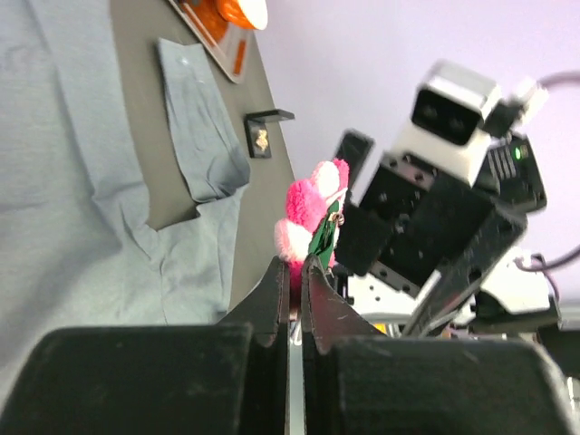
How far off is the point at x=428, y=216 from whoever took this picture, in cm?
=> 24.1 centimeters
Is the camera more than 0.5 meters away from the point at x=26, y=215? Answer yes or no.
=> no
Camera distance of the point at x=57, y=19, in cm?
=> 33.9 centimeters
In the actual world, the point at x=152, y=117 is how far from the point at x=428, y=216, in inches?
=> 14.1 inches
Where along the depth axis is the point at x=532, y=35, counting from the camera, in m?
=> 0.610 meters
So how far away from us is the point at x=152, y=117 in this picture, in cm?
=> 44.1 centimeters
